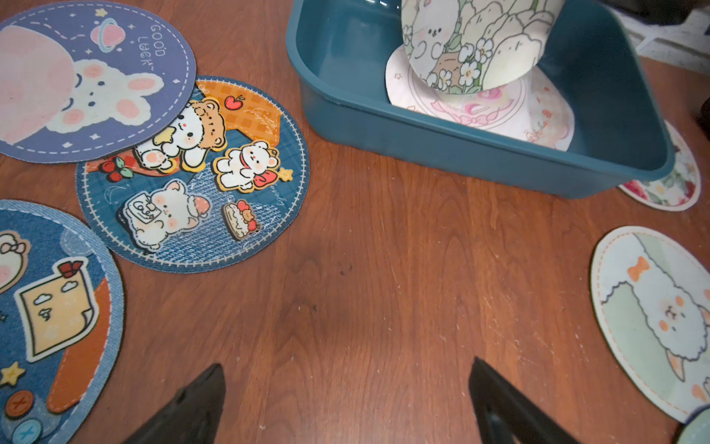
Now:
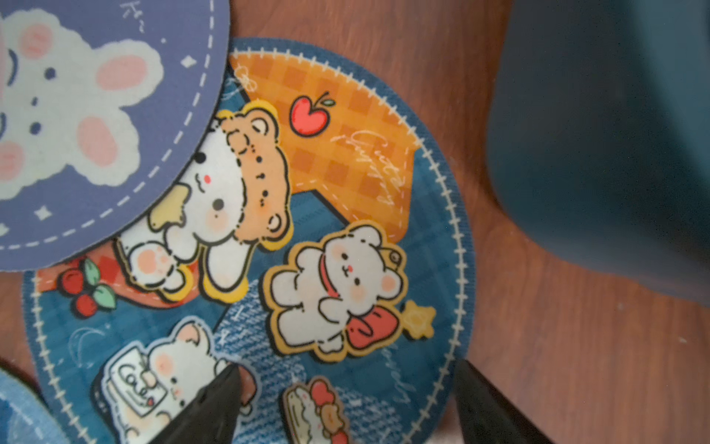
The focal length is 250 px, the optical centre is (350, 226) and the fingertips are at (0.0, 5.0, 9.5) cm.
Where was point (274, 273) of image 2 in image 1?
[218, 160]
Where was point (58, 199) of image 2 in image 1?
[104, 130]
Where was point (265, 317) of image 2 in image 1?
[214, 177]
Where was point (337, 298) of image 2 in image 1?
[248, 168]
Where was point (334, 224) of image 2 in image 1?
[246, 141]
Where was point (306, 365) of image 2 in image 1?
[234, 195]
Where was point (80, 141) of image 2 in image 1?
[118, 108]
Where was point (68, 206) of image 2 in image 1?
[110, 133]
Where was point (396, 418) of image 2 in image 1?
[278, 211]
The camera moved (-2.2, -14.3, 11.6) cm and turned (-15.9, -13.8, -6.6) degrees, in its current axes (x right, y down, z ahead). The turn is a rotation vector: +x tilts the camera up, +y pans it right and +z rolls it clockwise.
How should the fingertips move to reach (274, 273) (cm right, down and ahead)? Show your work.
Same point in image 1: (218, 160)
Lens distortion: small
Corrected for the turn = (218, 160) rotated by (15.9, 13.8, 6.6) degrees = (289, 76)
Disparity in y = 76 - 273 = -197 px
Pixels from centre = 76 - 226 = -150 px
Depth = (focal length × move down - pixels from centre × move ahead) / disparity = (250 × (-14.3) - (-150) × 11.6) / (-197) = (-3575 - (-1740)) / (-197) = -1835 / (-197) = 9.3 cm
Right of the camera ≈ -2.8 cm
Down from the camera ≈ 1.6 cm
Offset = (right, down, depth) - fingertips = (-2.8, 1.6, 9.3) - (0.0, 5.0, 9.5) = (-2.8, -3.4, -0.2) cm
Would the fingertips close on that exact spot? no
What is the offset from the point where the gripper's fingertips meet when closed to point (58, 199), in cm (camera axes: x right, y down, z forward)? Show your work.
Same point in image 1: (104, 130)
Lens distortion: small
Corrected for the turn = (104, 130) rotated by (15.9, 13.8, 6.6) degrees = (189, 42)
Disparity in y = 42 - 199 = -157 px
Pixels from centre = 42 - 226 = -184 px
Depth = (focal length × move down - pixels from centre × move ahead) / disparity = (250 × (-14.3) - (-184) × 11.6) / (-157) = (-3575 - (-2134.4)) / (-157) = -1440.6 / (-157) = 9.2 cm
Right of the camera = (x - centre x) × depth / focal length = (58 - 350) × 9.2 / 250 = -10.7 cm
Down from the camera = (y - centre y) × depth / focal length = (199 - 226) × 9.2 / 250 = -1.0 cm
Offset = (right, down, depth) - fingertips = (-10.7, -1.0, 9.2) - (0.0, 5.0, 9.5) = (-10.7, -6.0, -0.3) cm
Would the fingertips close on that exact spot? no
